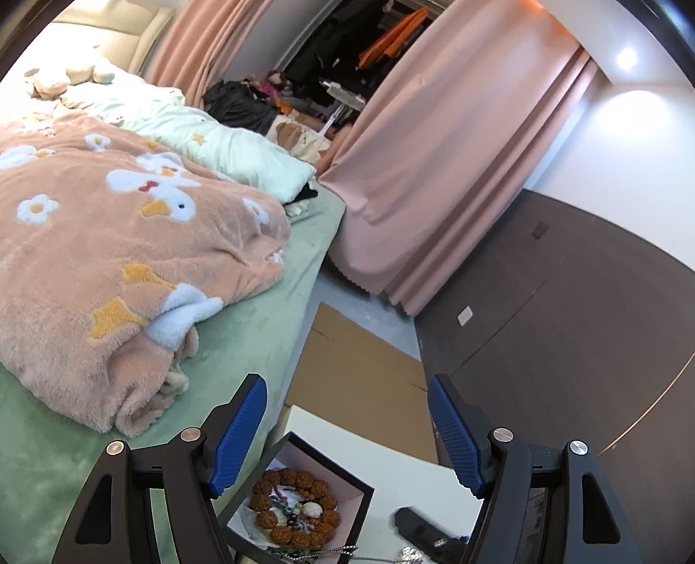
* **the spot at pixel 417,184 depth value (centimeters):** 144.9
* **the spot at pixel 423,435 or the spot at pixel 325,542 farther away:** spot at pixel 423,435
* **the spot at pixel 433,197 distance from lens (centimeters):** 145.1
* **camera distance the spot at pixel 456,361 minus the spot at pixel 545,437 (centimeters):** 64.5
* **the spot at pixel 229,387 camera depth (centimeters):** 29.1
